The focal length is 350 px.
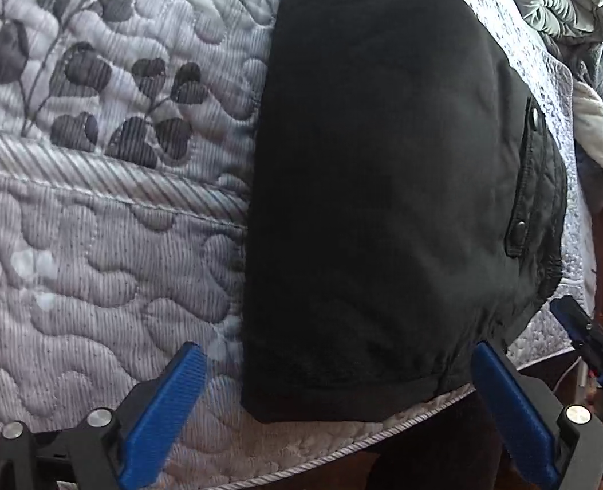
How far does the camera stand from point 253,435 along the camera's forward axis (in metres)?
0.16

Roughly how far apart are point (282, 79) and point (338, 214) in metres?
0.07

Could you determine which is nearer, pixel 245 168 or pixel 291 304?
pixel 291 304

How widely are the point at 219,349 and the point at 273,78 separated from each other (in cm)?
12.5

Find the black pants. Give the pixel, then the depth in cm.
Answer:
(383, 173), 13.0 cm

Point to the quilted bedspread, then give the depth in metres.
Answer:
(53, 255), 0.110 metres

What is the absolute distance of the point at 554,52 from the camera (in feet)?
2.67

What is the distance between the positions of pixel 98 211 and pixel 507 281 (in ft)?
0.76

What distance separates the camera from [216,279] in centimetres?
15.6

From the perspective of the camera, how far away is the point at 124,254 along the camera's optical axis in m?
0.13

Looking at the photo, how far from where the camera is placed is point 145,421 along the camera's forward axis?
2.87 inches

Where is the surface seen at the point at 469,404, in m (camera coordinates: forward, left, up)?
(0.356, -0.198, -0.193)

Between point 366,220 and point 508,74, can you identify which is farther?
point 508,74

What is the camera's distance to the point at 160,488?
5.10 inches

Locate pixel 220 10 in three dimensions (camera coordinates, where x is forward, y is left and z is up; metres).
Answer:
(0.152, 0.046, 0.122)

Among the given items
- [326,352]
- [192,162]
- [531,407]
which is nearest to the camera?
[531,407]

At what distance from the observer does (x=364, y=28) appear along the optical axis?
0.13 m

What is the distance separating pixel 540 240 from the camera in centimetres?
25.3

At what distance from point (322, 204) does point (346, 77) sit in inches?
2.20
